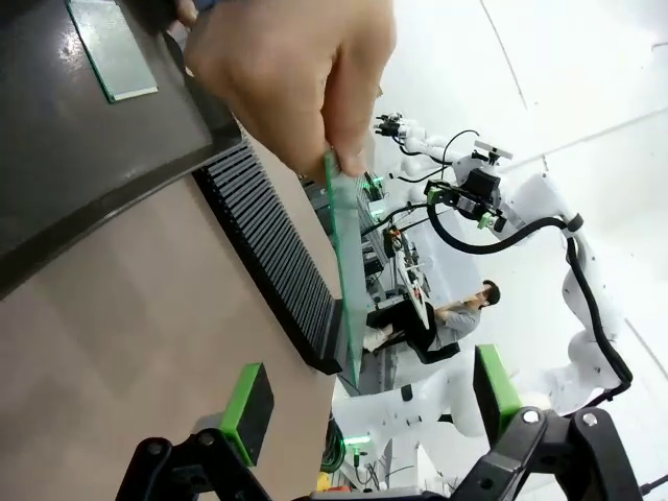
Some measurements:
The surface at (93,344) is how far from the camera?
=> 0.25m
What's the distance between the surface at (589,101) and the surface at (93,344)?
=> 4.80m
Range to the surface at (473,78)?
=> 3.53m
Which is nearest the camera out of the surface at (371,206) and the surface at (631,106)?
=> the surface at (371,206)
How far does the camera sit from the surface at (589,101)?
=> 3.40m
How much distance separates the camera from the surface at (552,183)?
=> 0.68m
I want to know how far the surface at (371,206) is from the surface at (642,217).
=> 3.98m
